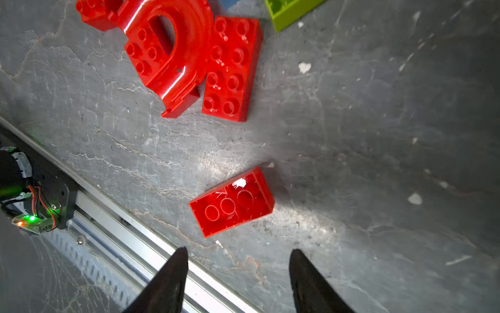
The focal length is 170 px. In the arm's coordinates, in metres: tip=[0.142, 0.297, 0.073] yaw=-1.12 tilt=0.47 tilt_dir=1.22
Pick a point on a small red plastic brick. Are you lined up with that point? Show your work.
Small red plastic brick: at (232, 201)
Where the gripper would land: (254, 221)
Error right in the picture ≈ -0.019 m
Error up in the picture ≈ 0.010 m
Picture right, in the arm's axes = (cos(yaw), sin(yaw)) = (cos(-1.12), sin(-1.12)) = (0.436, -0.900)
Picture up, in the arm's axes = (-sin(yaw), cos(yaw)) = (0.900, 0.436)
Move = error right * picture right + error up * picture up = -0.019 * (0.436, -0.900) + 0.010 * (0.900, 0.436) = (0.001, 0.021) m
New position = tip + move = (0.142, 0.297) + (0.001, 0.021) = (0.143, 0.318) m
Distance to move = sqrt(0.001^2 + 0.021^2) = 0.021 m
Lined up (within 0.02 m)? 0.021 >= 0.02, so no
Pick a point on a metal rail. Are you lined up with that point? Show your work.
Metal rail: at (135, 235)
Where the gripper would land: (254, 221)
Error right in the picture ≈ -0.152 m
Error up in the picture ≈ -0.053 m
Picture right, in the arm's axes = (cos(yaw), sin(yaw)) = (cos(-1.12), sin(-1.12)) = (0.436, -0.900)
Picture up, in the arm's axes = (-sin(yaw), cos(yaw)) = (0.900, 0.436)
Move = error right * picture right + error up * picture up = -0.152 * (0.436, -0.900) + (-0.053) * (0.900, 0.436) = (-0.114, 0.114) m
New position = tip + move = (0.142, 0.297) + (-0.114, 0.114) = (0.028, 0.411) m
Distance to move = sqrt((-0.114)^2 + 0.114^2) = 0.161 m
Lined up (within 0.02 m)? 0.161 >= 0.02, so no
